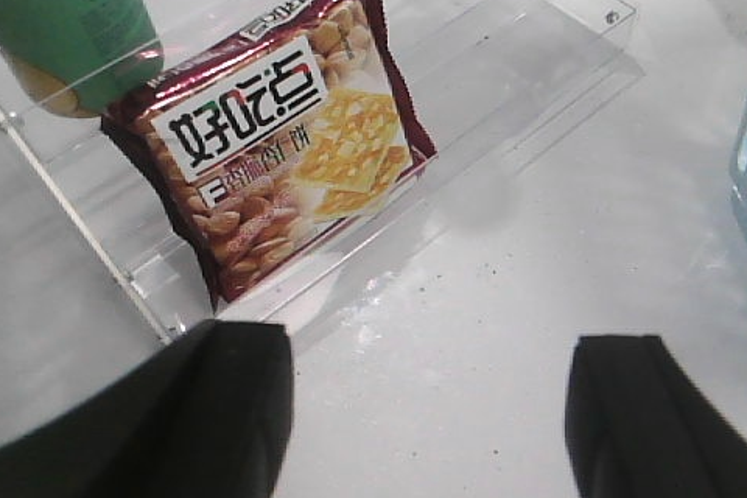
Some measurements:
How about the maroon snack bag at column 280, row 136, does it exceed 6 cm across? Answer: Yep
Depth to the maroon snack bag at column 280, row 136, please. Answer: The camera is 36.2 cm from the maroon snack bag at column 280, row 136.
